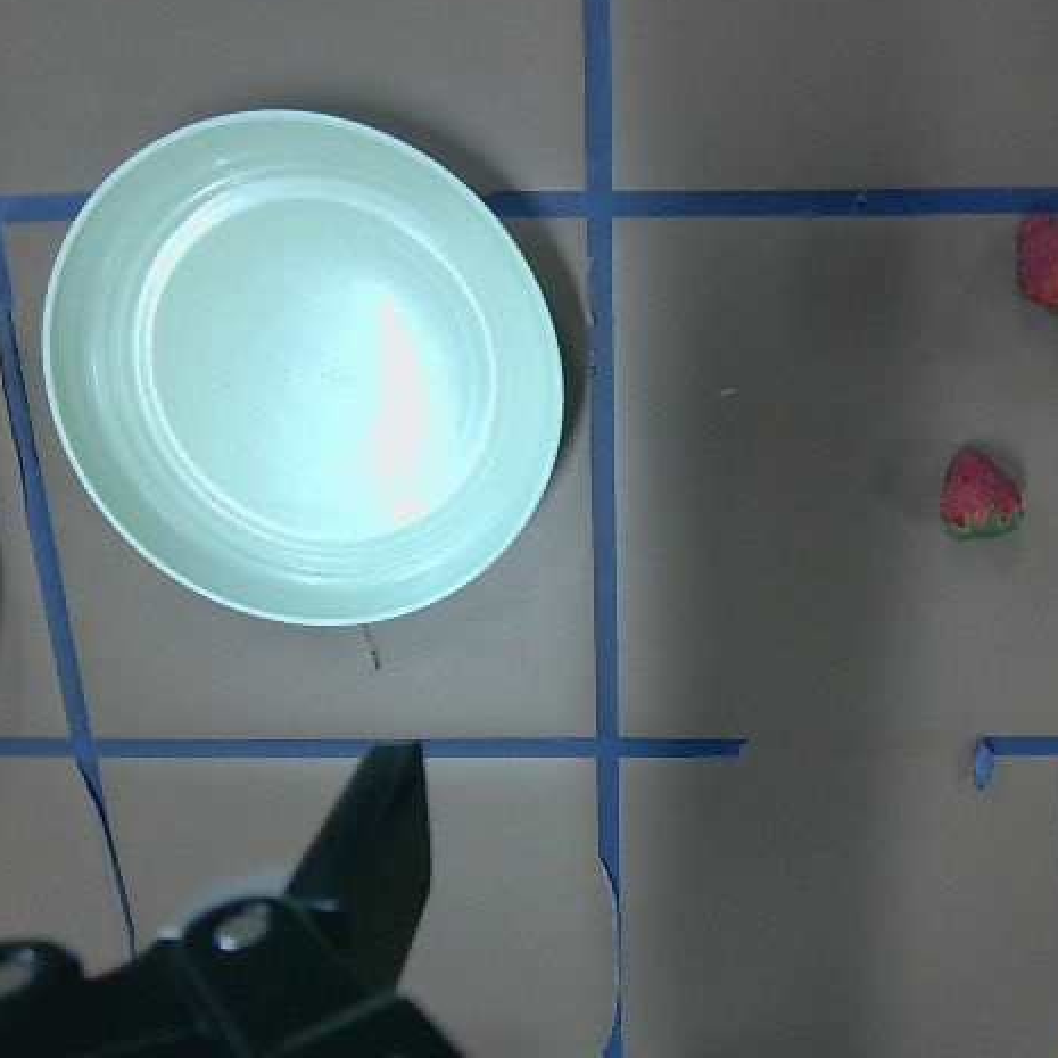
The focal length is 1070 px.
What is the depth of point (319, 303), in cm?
41.4
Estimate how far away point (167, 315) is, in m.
0.413
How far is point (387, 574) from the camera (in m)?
0.437
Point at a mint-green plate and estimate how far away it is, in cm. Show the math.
Position in the image: (301, 367)
Edges: (109, 176), (494, 561)
Size in the image = √((494 − 109)² + (561 − 176)²) = 544 px
Physical size ≈ 19.7 cm
Distance from the camera = focal length × physical size ÷ size in the image = 1070 × 19.7 ÷ 544 = 38.7 cm
